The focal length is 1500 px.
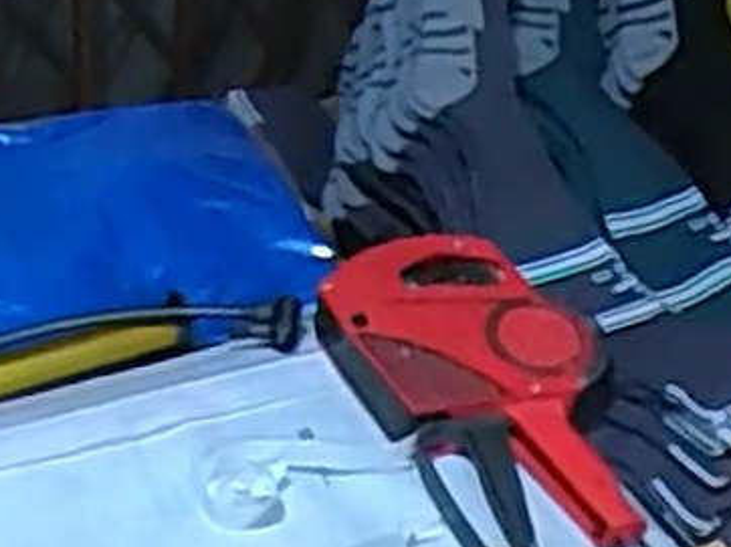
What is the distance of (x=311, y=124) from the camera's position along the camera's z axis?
1250 mm

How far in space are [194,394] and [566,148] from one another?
1.148ft

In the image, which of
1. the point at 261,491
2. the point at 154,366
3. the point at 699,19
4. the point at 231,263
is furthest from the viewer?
the point at 699,19

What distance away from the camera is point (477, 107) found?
3.321 feet

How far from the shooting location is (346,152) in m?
1.061

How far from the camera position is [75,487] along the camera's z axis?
78.8 cm

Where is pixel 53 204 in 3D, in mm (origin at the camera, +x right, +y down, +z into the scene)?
(-210, -46, 1001)

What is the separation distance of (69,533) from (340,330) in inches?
7.62

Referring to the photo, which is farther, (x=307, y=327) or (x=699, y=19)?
(x=699, y=19)

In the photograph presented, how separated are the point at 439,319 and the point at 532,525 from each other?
135 millimetres

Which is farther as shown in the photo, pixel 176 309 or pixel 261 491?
pixel 176 309

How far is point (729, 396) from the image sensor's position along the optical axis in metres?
0.817

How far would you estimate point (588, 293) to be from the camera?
0.993 meters

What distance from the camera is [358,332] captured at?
84.4 centimetres

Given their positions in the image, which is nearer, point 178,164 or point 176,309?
point 176,309

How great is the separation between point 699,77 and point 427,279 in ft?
1.189

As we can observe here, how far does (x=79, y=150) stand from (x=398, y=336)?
316mm

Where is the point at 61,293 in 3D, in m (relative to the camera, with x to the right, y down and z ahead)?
(-0.194, 0.013, 0.950)

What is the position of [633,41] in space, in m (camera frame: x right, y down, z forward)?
(0.204, -0.177, 1.148)

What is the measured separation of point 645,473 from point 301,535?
0.205 metres

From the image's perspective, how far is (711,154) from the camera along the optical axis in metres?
1.137

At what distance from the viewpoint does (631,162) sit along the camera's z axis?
1.118 metres

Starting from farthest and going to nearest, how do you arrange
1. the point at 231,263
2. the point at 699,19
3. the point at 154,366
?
the point at 699,19 > the point at 231,263 > the point at 154,366
